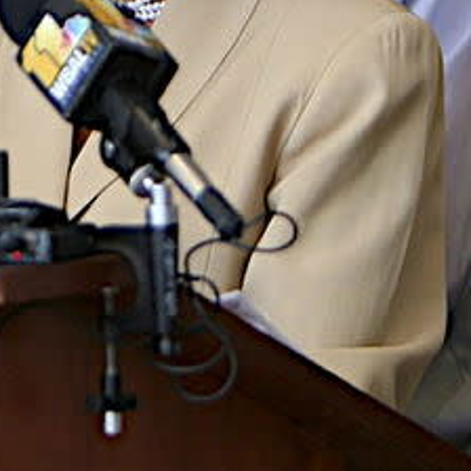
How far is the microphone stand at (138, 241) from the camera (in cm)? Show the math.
Opposite edges: (102, 137), (172, 356)
Physical size ~ 15.7 cm
Apparent size = sqrt((172 - 102)**2 + (356 - 137)**2) = 230 px
Focal length ~ 8230 px
Depth = focal length * physical size / apparent size = 8230 * 15.7 / 230 = 561.8 cm
